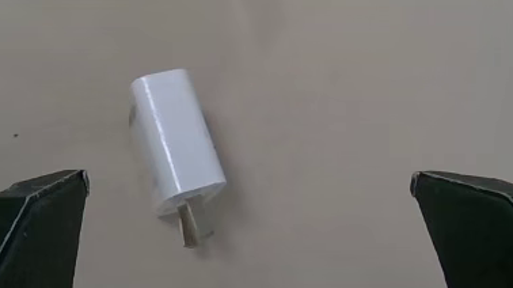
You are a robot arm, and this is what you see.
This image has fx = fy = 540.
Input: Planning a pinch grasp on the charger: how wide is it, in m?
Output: 0.028
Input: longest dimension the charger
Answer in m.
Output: 0.066
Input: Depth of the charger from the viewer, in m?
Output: 0.195
